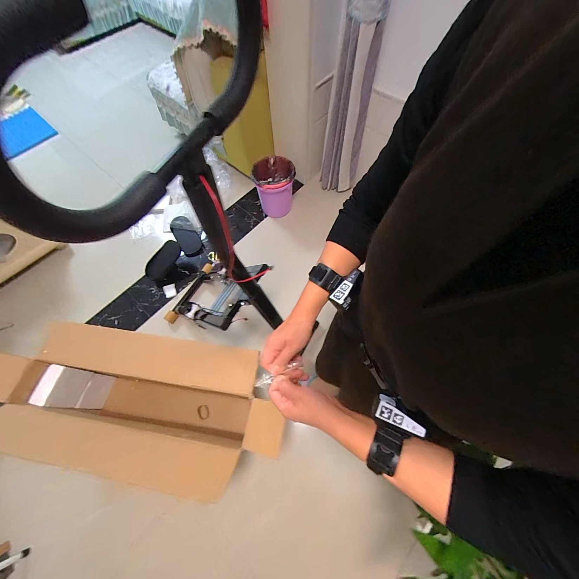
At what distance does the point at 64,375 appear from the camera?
1047 mm

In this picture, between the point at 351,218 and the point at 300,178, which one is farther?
the point at 300,178

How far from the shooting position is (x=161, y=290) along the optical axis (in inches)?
58.28

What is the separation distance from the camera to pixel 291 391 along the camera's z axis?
390 millimetres

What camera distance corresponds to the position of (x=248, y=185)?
184.0 cm

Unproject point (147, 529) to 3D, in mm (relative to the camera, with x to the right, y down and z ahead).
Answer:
(-735, 1245, 1296)

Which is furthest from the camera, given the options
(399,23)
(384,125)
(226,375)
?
(384,125)

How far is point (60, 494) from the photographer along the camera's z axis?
1222mm

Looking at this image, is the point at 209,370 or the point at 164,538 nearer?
the point at 209,370

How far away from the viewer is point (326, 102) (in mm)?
1370

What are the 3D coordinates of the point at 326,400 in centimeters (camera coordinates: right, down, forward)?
(5.7, 17.3, 39.0)

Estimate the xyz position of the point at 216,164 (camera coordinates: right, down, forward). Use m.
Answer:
(-0.514, -0.880, 1.763)

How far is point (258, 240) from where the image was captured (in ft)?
5.499

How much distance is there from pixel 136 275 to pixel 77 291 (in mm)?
376

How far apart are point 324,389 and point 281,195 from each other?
1087mm

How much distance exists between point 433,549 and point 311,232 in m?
1.619

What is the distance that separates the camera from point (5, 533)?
1040 mm

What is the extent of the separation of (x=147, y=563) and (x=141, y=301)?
4.202 ft

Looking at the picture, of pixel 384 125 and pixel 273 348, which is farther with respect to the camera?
pixel 384 125

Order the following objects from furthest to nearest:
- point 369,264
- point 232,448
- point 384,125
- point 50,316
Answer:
point 50,316, point 384,125, point 232,448, point 369,264

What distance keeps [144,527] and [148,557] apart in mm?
126

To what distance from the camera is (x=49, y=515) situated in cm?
115.8

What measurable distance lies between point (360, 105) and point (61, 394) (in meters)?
1.913
